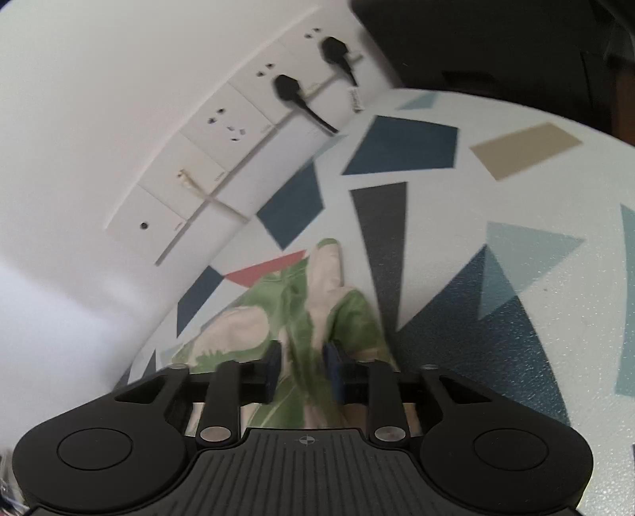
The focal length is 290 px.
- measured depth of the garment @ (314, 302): 176 mm.
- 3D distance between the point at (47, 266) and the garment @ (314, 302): 405 mm.
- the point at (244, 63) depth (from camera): 283 mm.
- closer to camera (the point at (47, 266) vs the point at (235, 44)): The point at (235, 44).
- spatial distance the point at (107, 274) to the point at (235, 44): 348 mm.
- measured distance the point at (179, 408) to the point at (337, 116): 384 mm.
